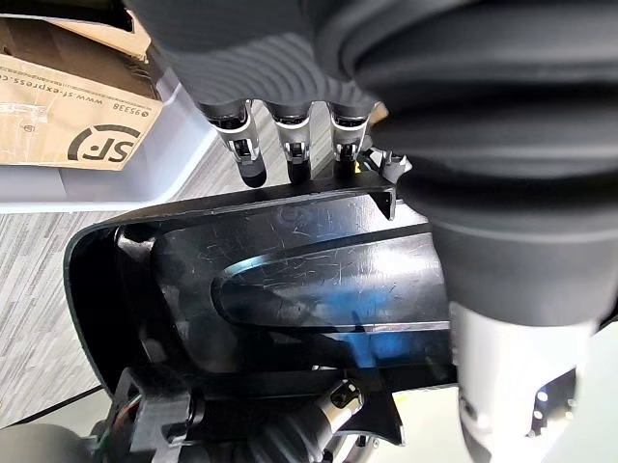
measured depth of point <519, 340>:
61 mm
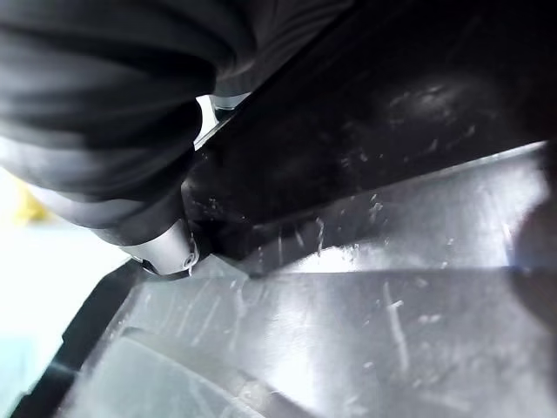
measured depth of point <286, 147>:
112 mm
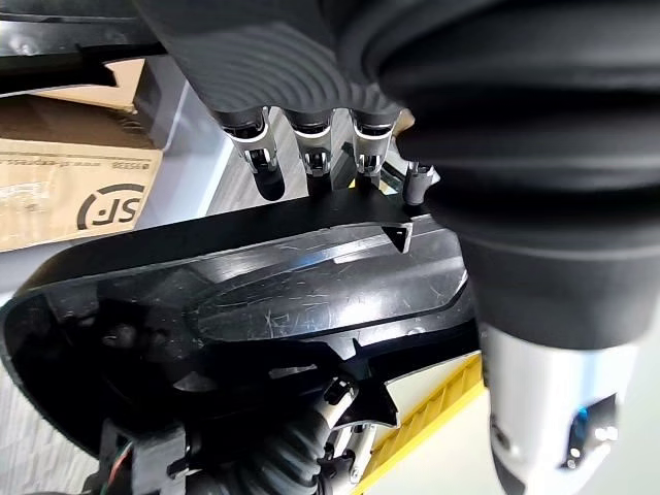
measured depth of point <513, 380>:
69 mm
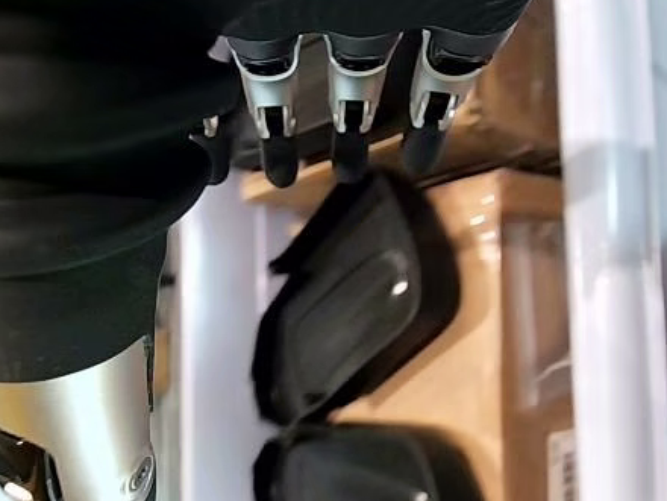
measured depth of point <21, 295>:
53 mm
